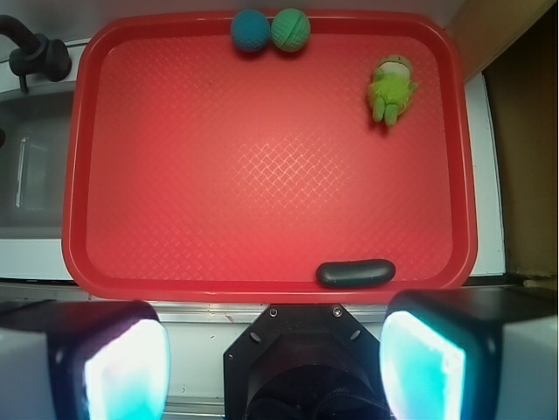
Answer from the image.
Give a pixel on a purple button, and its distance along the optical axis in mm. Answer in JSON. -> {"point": null, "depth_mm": null}
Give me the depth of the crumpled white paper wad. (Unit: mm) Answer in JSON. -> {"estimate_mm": null}
What's the camera's distance to the spot at column 371, row 157? (Unit: mm) Answer in JSON. -> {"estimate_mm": 295}
What distance is the blue ball from the camera at? (Unit: mm) Answer in JSON. -> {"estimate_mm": 287}
Looking at this photo, what's the depth of the green ball? (Unit: mm) Answer in JSON. -> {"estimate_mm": 285}
